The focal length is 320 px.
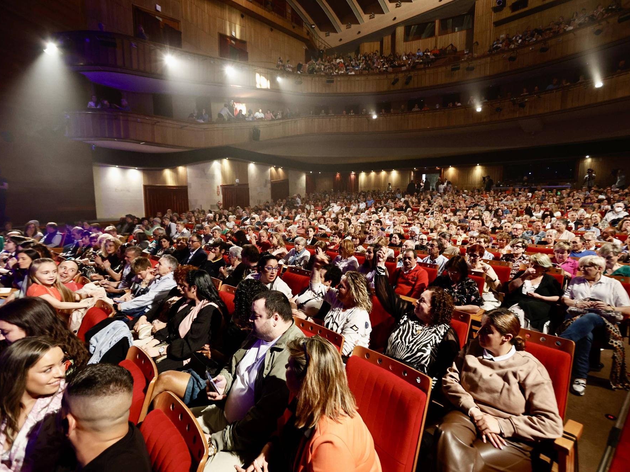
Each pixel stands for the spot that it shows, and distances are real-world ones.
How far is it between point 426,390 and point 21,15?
13784mm

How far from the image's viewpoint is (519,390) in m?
1.61

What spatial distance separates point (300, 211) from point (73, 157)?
324 inches

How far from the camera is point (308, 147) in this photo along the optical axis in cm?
1707

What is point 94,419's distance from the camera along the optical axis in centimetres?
119

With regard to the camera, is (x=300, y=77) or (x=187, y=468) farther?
(x=300, y=77)

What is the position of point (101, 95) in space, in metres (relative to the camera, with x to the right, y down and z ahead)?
(-7.88, -5.23, 12.22)

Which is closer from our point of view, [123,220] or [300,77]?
[123,220]

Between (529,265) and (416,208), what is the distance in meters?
11.1

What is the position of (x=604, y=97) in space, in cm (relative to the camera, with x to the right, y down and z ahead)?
(987, -473, 1053)

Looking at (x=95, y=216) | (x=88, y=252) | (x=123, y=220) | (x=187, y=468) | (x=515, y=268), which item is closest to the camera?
(x=187, y=468)

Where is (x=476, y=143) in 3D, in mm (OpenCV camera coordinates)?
(7802, -4485, 15178)

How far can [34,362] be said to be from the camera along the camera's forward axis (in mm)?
1452

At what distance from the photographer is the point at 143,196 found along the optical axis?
13.8 meters

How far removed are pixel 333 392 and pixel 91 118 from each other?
1308 cm

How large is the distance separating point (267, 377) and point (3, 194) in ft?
37.4

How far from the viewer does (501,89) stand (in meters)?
14.3

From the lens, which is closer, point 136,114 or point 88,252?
point 88,252

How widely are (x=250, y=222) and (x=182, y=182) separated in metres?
5.72

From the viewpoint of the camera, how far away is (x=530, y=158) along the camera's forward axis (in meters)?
14.5

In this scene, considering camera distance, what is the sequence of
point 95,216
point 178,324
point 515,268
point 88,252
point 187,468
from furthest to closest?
point 95,216 > point 88,252 > point 515,268 > point 178,324 > point 187,468

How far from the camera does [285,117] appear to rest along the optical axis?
1522 centimetres

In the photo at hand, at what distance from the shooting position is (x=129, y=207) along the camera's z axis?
1341 centimetres
